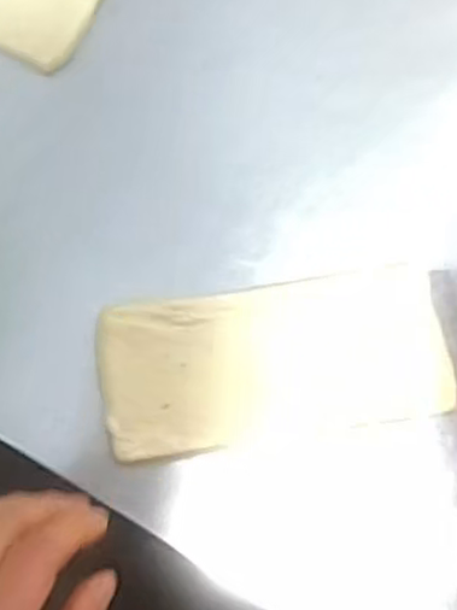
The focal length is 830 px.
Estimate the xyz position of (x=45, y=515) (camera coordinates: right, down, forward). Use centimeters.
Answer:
(-8.8, 9.9, 39.8)

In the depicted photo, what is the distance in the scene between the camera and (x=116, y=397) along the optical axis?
482 mm

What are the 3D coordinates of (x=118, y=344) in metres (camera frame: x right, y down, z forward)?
(-0.065, 0.022, 0.483)

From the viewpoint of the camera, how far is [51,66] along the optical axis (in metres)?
0.50

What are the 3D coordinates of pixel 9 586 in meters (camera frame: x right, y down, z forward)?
(-0.096, 0.121, 0.364)

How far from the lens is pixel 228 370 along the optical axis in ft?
1.64

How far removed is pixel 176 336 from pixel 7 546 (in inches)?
6.29

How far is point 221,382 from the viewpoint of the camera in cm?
49.8

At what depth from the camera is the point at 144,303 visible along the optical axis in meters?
0.49

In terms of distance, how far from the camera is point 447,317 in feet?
1.69

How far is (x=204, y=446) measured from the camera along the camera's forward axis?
494 millimetres

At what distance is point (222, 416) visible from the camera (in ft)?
1.64

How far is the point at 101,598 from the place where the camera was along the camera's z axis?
40.3 cm
